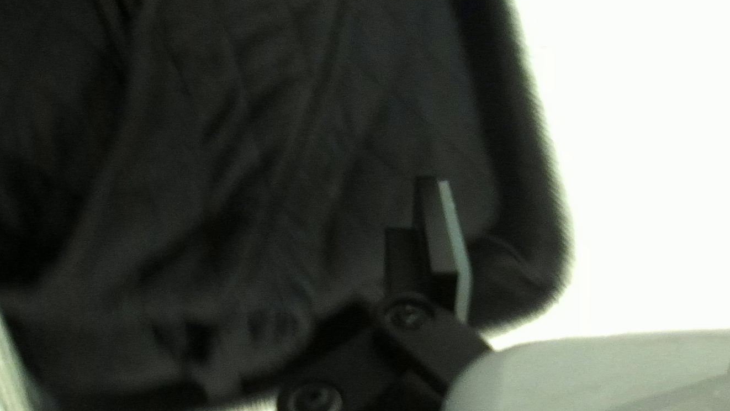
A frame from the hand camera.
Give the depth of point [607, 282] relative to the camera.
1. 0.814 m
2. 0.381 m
2
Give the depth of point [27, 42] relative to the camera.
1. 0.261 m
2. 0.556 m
1
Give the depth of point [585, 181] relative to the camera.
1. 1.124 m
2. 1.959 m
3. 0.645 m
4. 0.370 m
4
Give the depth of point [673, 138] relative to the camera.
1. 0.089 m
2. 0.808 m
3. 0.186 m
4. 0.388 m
4
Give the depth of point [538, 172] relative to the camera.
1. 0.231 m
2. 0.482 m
1
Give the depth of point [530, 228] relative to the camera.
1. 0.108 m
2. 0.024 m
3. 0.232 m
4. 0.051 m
3
